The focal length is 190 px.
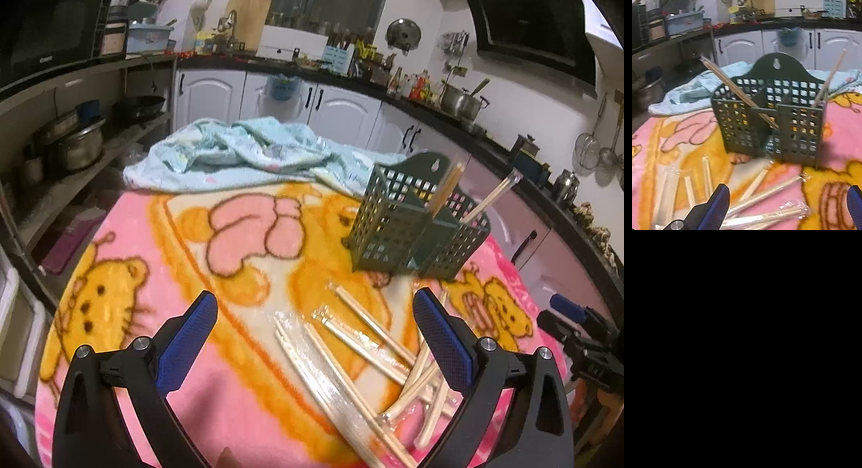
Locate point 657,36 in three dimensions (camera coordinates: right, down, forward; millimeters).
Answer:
(-587, -503, 1021)

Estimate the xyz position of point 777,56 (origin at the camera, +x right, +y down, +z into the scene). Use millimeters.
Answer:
(47, -96, 293)

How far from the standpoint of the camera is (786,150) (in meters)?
0.285

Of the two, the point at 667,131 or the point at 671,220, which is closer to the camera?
the point at 671,220

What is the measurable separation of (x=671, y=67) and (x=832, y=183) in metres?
1.693

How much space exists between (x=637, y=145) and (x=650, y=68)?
3.843ft

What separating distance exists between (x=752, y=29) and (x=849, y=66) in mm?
822

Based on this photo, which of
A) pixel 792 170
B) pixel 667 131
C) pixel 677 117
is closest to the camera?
pixel 792 170

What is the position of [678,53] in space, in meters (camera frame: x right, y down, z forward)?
(-0.683, -0.602, 1.671)

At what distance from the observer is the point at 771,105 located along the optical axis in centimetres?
33.7

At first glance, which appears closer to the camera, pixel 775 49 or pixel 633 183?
pixel 633 183

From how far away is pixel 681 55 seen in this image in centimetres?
171.0

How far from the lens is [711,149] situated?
368 millimetres

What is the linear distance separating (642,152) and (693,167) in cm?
18.7

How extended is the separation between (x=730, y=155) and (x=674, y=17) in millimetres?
1235

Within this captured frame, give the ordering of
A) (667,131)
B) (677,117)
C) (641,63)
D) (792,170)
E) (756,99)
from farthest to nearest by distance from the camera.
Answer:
(641,63) → (677,117) → (667,131) → (756,99) → (792,170)

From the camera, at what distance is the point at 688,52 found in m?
1.699

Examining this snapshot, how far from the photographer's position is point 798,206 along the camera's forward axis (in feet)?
0.724

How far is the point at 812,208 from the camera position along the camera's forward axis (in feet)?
0.698

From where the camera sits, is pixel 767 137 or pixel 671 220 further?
pixel 767 137

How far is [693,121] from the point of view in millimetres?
490

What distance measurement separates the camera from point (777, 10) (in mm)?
1754

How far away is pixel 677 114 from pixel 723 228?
16.27 inches
